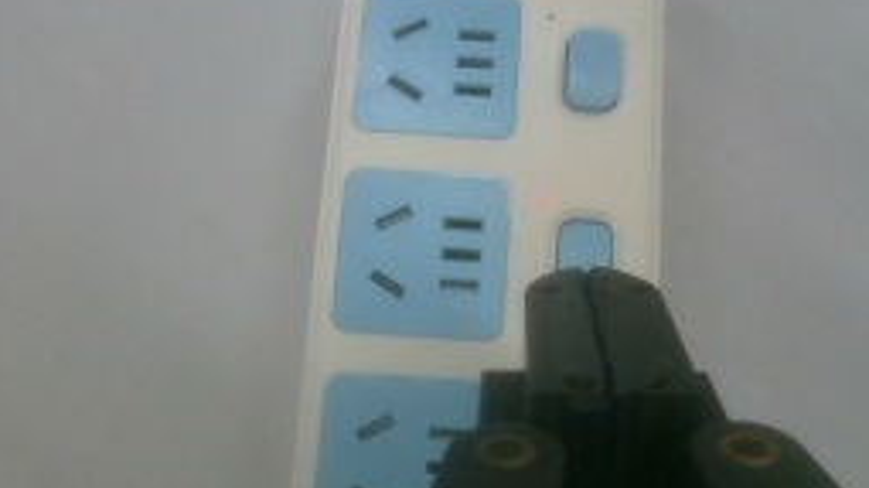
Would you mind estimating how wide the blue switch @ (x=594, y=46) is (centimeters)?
1.3 centimetres.

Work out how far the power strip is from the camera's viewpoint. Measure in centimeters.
15.6 centimetres.

